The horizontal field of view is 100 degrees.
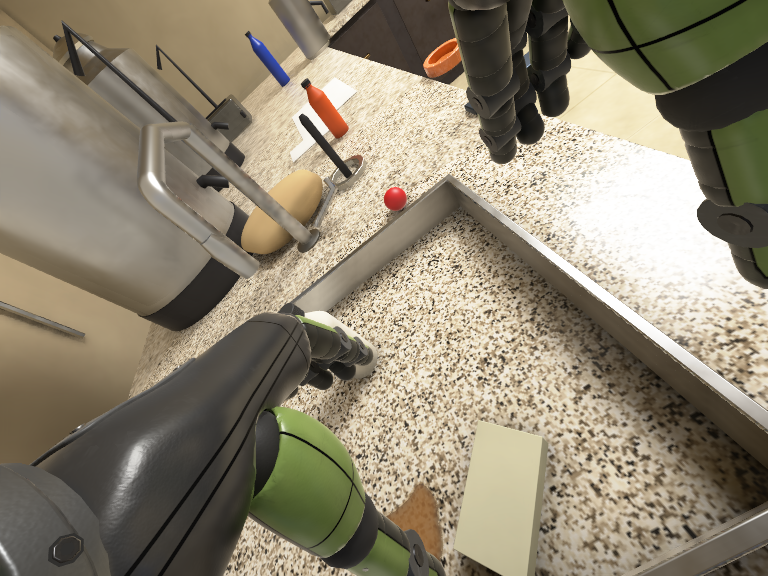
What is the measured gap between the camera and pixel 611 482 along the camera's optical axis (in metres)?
0.267

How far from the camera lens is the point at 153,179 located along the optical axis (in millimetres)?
361

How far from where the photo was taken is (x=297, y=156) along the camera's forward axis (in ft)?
3.802

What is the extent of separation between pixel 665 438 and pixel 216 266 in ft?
2.978

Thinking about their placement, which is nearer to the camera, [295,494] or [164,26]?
[295,494]

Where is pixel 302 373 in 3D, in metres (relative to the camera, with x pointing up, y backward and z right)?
(-0.032, -0.120, -0.031)

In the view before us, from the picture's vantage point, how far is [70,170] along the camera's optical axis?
2.068 feet

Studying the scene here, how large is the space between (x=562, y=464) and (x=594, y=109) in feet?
6.802

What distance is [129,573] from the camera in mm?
51

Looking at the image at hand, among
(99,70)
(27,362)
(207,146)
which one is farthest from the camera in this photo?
(99,70)

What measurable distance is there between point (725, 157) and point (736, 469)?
0.297 meters

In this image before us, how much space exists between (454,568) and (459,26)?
0.394m

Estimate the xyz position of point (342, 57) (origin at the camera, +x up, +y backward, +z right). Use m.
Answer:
(1.171, -1.626, -0.211)

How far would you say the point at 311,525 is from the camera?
89 millimetres

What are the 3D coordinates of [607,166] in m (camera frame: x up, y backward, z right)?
(0.164, -0.431, 0.301)

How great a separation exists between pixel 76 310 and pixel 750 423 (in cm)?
192.8

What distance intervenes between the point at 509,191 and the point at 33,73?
2.960ft

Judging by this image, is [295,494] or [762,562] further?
[762,562]

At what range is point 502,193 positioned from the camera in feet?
1.677

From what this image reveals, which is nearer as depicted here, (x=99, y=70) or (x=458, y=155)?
(x=458, y=155)

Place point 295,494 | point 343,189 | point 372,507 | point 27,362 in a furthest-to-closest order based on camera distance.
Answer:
1. point 27,362
2. point 343,189
3. point 372,507
4. point 295,494

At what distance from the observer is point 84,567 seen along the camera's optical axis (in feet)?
0.151

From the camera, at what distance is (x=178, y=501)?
60 mm
